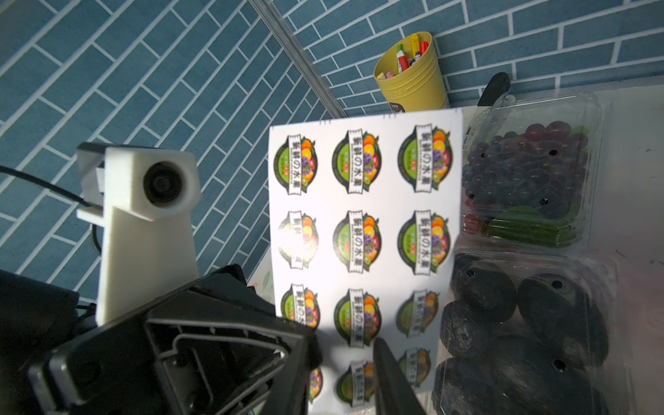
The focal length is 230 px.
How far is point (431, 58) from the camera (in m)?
0.41
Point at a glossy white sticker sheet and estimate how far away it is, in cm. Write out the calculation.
Location: (362, 233)
Opposite edges: (272, 264), (452, 259)
Size in pixels = sqrt((452 - 272)^2 + (264 - 259)^2) = 180 px
Real size ≈ 6.9 cm
Depth = focal length * real size / size in pixels = 230 * 6.9 / 180 = 8.8 cm
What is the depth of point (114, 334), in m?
0.09
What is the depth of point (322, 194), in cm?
8.9
